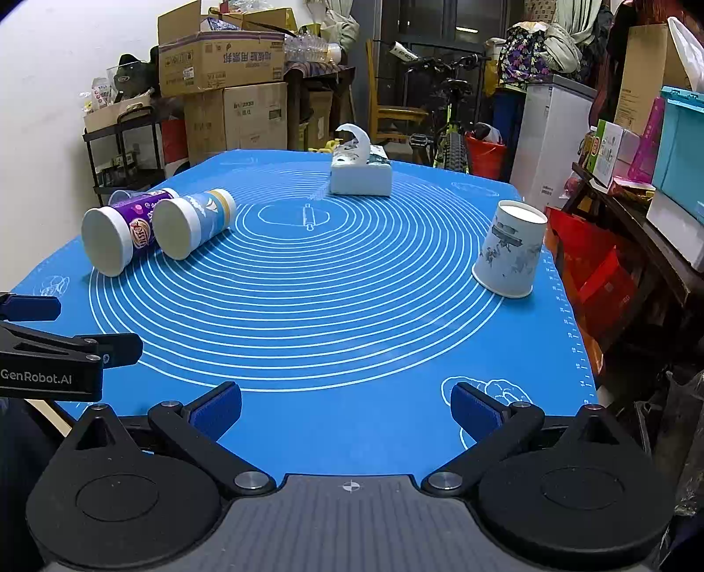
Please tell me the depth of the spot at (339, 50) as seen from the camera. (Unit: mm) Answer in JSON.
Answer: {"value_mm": 1461}
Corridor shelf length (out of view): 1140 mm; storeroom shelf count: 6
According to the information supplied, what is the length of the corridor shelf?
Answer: The corridor shelf is 1140 mm long.
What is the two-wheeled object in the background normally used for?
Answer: Riding from place to place
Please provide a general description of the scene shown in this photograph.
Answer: A blue surface printed with white concentric rings holds several paper cups and a pack of tissues, with a black gripper in the foreground. Behind it is a cluttered room containing cardboard boxes, a wooden chair, a bicycle and various stored items.
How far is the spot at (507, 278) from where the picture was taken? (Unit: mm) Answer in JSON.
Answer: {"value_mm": 284}
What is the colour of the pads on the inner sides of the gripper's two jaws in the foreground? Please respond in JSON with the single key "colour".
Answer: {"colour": "blue"}
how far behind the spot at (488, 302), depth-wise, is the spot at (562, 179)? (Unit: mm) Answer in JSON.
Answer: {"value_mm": 908}
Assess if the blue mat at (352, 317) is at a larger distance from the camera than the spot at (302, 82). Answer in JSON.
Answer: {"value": false}
